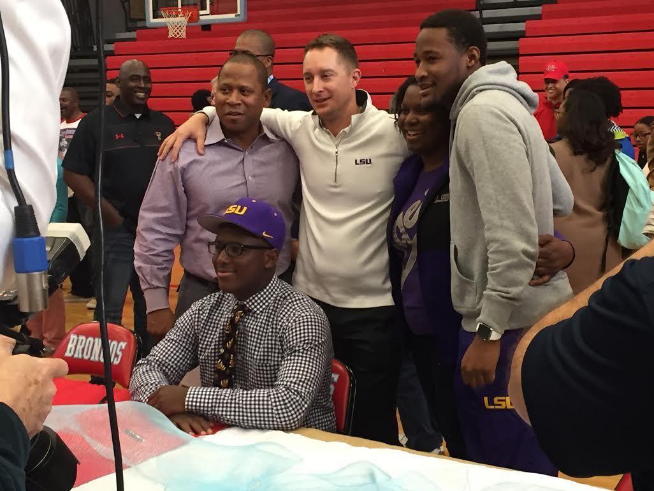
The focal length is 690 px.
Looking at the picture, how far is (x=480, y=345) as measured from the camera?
1925 mm

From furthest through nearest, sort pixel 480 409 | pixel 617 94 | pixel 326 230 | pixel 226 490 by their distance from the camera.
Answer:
1. pixel 617 94
2. pixel 326 230
3. pixel 480 409
4. pixel 226 490

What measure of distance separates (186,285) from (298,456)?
1.21 m

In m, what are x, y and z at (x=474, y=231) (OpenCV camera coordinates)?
(0.43, -0.04, 2.00)

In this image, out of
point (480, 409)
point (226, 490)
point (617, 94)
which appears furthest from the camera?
point (617, 94)

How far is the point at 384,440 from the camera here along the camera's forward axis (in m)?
2.65

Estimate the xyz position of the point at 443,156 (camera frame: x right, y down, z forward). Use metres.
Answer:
(0.40, -0.30, 2.33)

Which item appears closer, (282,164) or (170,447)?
(170,447)

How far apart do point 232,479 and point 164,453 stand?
0.79 feet

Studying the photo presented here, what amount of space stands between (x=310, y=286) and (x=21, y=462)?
195 centimetres

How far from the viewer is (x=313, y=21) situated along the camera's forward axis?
9969mm

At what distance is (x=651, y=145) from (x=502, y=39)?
4696 millimetres

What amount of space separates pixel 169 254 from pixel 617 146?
1.95 meters

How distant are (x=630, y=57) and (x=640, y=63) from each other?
137mm

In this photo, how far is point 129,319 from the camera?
18.1ft

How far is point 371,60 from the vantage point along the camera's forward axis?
9352mm

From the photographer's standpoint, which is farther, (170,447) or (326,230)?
(326,230)

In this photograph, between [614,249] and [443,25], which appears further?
[614,249]

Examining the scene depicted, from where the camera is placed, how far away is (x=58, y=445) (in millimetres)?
927

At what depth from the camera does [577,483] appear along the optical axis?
4.99 feet

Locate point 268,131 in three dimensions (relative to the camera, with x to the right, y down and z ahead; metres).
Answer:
(-0.23, -0.45, 2.72)

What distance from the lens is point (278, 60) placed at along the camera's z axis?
977 centimetres

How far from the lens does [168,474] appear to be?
1.52 metres
